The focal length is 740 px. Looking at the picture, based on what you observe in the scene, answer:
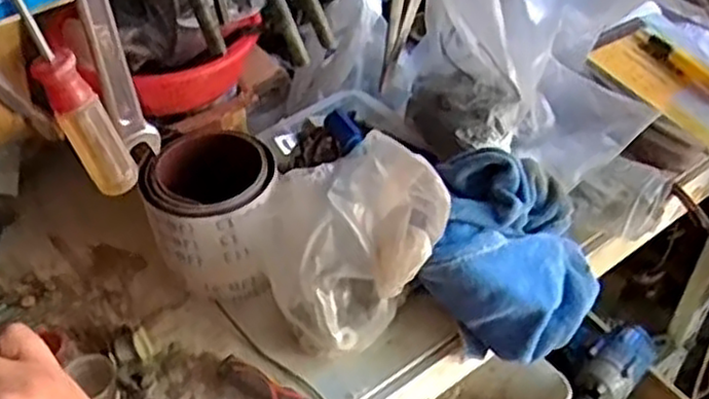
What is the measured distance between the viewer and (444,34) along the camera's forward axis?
2.105 ft

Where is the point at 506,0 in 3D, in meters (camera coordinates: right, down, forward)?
(0.124, -0.163, 0.609)

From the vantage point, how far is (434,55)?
2.162ft

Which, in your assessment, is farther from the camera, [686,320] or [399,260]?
[686,320]

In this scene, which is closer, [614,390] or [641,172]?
[641,172]

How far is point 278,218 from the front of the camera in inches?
21.42

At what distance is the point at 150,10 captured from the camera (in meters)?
0.601

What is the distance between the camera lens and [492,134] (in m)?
0.623

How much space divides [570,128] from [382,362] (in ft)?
0.888

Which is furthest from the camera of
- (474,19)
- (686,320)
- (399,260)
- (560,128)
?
(686,320)

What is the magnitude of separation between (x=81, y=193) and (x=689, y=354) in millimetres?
882

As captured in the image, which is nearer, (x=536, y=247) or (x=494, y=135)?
(x=536, y=247)

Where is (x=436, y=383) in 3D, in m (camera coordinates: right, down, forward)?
(0.062, 0.139, 0.565)

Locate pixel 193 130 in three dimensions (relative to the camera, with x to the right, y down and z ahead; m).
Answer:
(-0.134, -0.058, 0.619)

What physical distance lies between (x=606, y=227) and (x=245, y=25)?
35.5 cm

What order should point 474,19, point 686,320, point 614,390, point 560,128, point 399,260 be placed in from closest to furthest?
1. point 399,260
2. point 474,19
3. point 560,128
4. point 614,390
5. point 686,320

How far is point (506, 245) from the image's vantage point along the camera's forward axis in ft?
1.813

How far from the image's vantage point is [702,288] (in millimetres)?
1022

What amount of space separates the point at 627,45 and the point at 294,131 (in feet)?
1.091

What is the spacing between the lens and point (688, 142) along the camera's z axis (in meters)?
0.651

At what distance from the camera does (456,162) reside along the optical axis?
0.574 meters

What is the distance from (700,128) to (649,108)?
0.045 meters

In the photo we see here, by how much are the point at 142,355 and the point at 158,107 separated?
0.208m
